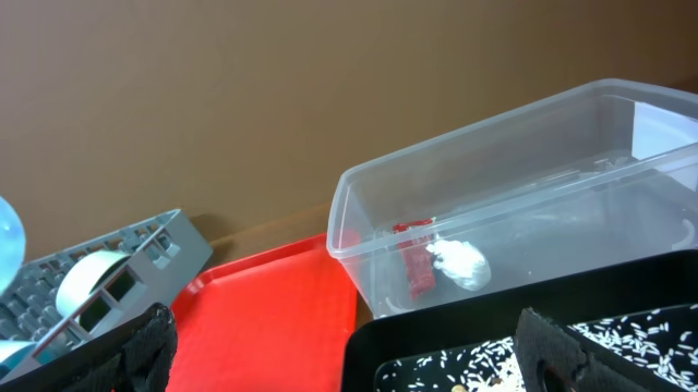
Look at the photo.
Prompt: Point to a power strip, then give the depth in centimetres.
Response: No power strip in view

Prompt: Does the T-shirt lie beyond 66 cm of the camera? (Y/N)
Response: Can't see any T-shirt

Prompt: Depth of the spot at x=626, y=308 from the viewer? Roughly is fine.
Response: 26 cm

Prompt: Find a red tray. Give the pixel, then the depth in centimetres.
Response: x=273, y=294, 46 cm

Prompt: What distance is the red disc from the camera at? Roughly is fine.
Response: Not in view

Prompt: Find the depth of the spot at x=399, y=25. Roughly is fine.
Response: 52 cm

